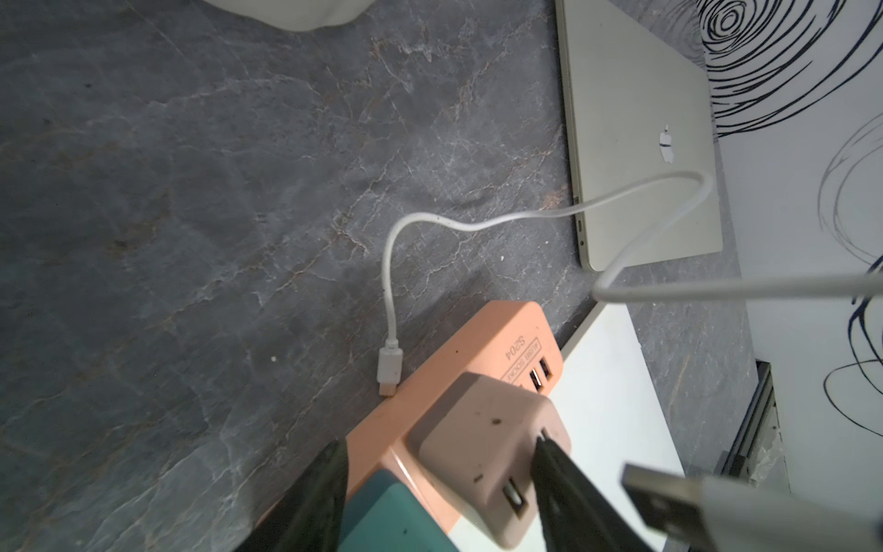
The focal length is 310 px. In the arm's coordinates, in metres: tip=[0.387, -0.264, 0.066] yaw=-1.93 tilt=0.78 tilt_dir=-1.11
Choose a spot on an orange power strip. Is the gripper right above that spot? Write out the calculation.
Orange power strip: pixel (496, 334)
Spot straight below the gripper: (366, 402)
Error right in the picture ≈ 0.056 m
Error up in the picture ≈ 0.028 m
Picture right, in the arm's axes = (cos(yaw), sin(yaw)) = (cos(-1.93), sin(-1.93)) = (-0.352, -0.936)
Picture up, in the arm's axes = (-sin(yaw), cos(yaw)) = (0.936, -0.352)
Move = error right · picture right + error up · picture up = 0.056 · (-0.352, -0.936) + 0.028 · (0.936, -0.352) = (0.006, -0.062) m
Goal = tip + move = (0.387, -0.264) + (0.006, -0.062) = (0.393, -0.326) m
Distance to move = √(0.006² + (-0.062)²) = 0.062 m
Lined up (within 0.02 m)? 0.062 ≥ 0.02, so no
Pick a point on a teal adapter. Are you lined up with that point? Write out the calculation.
Teal adapter: pixel (387, 516)
Spot straight below the gripper: (366, 402)
Error right in the picture ≈ -0.012 m, after correcting for the viewing angle (in raw pixels, the point is right of the landing spot)
Error up in the picture ≈ -0.018 m
Picture right, in the arm's axes = (cos(yaw), sin(yaw)) = (cos(-1.93), sin(-1.93)) = (-0.352, -0.936)
Picture up, in the arm's axes = (-sin(yaw), cos(yaw)) = (0.936, -0.352)
Move = error right · picture right + error up · picture up = -0.012 · (-0.352, -0.936) + (-0.018) · (0.936, -0.352) = (-0.013, 0.018) m
Goal = tip + move = (0.387, -0.264) + (-0.013, 0.018) = (0.374, -0.246) m
Distance to move = √((-0.013)² + 0.018²) = 0.022 m
Lined up (within 0.02 m)? 0.022 ≥ 0.02, so no
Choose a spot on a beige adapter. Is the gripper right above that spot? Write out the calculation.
Beige adapter: pixel (477, 454)
Spot straight below the gripper: (366, 402)
Error right in the picture ≈ 0.011 m
Error up in the picture ≈ -0.001 m
Picture right, in the arm's axes = (cos(yaw), sin(yaw)) = (cos(-1.93), sin(-1.93)) = (-0.352, -0.936)
Picture up, in the arm's axes = (-sin(yaw), cos(yaw)) = (0.936, -0.352)
Move = error right · picture right + error up · picture up = 0.011 · (-0.352, -0.936) + (-0.001) · (0.936, -0.352) = (-0.005, -0.010) m
Goal = tip + move = (0.387, -0.264) + (-0.005, -0.010) = (0.382, -0.274) m
Distance to move = √((-0.005)² + (-0.010)²) = 0.011 m
Lined up (within 0.02 m)? 0.011 < 0.02, so yes
